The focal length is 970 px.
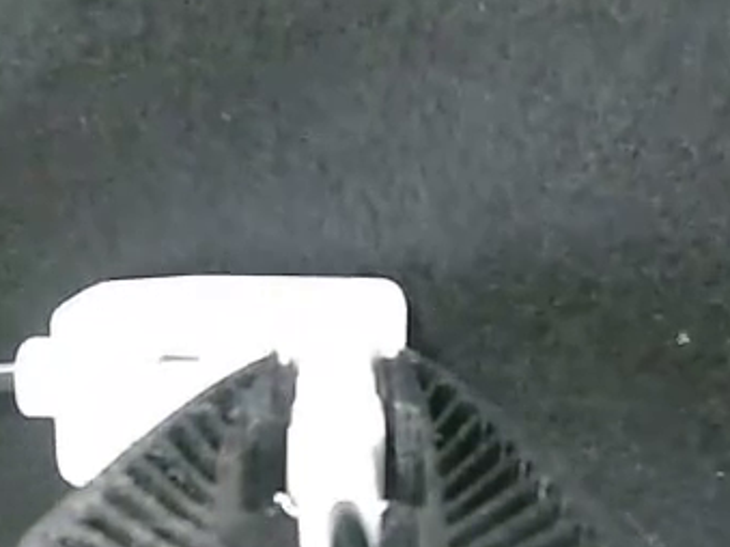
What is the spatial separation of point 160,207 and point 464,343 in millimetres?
50

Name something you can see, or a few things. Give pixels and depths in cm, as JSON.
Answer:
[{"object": "white two-prong plug", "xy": [341, 455], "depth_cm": 12.0}, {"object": "black table", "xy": [362, 16], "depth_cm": 13.5}, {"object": "white outlet socket", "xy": [199, 349], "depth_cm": 14.0}]

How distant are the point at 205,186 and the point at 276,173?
0.011 m

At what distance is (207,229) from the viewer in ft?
0.480

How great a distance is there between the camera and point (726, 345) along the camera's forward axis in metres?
0.137

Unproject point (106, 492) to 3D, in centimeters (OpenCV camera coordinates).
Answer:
(-2.6, 2.2, 10.1)

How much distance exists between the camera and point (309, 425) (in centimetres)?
12.2

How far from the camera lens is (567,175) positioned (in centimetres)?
13.5

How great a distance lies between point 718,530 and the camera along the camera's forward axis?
0.473ft

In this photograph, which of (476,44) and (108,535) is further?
(476,44)

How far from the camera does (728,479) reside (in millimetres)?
142

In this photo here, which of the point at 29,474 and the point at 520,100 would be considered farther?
the point at 29,474

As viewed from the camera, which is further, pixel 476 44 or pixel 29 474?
pixel 29 474

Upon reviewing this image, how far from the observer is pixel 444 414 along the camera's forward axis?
0.387 feet

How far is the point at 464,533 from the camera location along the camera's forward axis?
9.7cm

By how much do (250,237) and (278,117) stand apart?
0.018m

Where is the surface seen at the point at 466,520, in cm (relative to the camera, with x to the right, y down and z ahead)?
(1.0, 2.5, 9.9)

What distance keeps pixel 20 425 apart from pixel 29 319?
0.018 m
